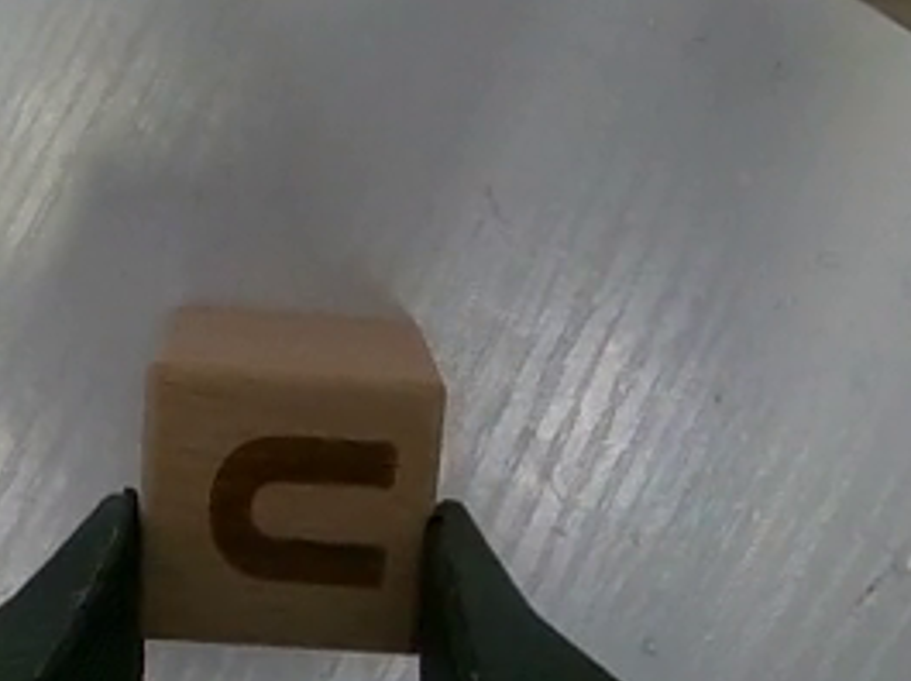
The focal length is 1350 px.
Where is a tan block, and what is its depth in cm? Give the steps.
Location: (290, 462)
Edges: (147, 472), (435, 487)
Span in pixels = √((435 - 147)² + (487 - 472)²) = 288 px
Physical span ≈ 2.9 cm
Distance from the camera = focal length × physical span / span in pixels = 1350 × 2.9 / 288 = 13.6 cm
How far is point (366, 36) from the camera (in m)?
0.153
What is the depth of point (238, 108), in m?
0.155
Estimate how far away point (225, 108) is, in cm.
15.5
